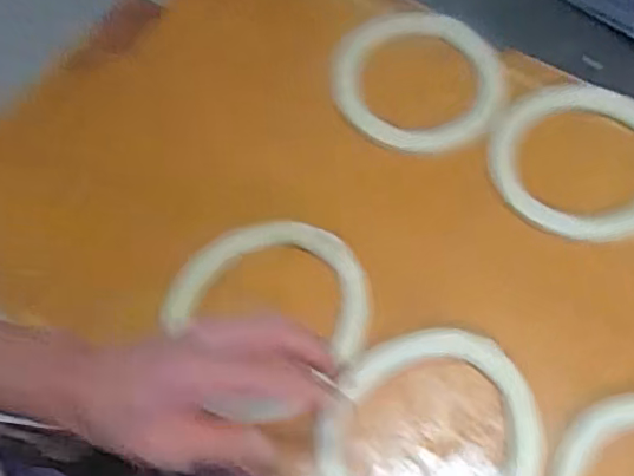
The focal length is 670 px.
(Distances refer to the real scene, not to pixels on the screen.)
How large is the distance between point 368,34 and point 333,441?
38.6 cm

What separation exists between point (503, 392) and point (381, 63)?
0.32 m

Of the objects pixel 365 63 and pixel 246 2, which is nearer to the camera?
pixel 365 63

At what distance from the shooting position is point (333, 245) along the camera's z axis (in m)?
0.55

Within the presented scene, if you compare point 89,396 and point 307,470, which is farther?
point 307,470

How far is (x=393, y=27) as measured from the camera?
0.65m

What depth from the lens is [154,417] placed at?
367 millimetres

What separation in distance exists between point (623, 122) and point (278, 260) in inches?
12.78

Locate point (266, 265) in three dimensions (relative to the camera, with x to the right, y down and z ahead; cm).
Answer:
(-4.0, 2.2, 56.3)

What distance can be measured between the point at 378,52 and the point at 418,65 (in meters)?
0.04

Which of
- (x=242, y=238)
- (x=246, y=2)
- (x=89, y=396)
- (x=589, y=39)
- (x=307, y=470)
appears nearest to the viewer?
(x=89, y=396)

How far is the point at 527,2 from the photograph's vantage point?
2.357ft

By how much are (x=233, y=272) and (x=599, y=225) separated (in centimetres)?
30.7

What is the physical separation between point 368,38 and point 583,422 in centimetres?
40.2

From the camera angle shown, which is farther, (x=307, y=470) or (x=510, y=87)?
(x=510, y=87)

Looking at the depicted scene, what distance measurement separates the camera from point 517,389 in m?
0.47

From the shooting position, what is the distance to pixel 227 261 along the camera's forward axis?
1.871ft

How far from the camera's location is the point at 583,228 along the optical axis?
1.765 feet

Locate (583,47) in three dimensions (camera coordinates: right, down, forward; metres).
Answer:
(0.269, -0.192, 0.648)

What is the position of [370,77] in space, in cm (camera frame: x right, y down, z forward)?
(4.9, -14.4, 60.4)

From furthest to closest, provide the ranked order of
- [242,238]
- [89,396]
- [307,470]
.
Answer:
[242,238]
[307,470]
[89,396]

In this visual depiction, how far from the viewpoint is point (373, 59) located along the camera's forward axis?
24.39 inches

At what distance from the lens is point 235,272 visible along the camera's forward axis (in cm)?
56.7
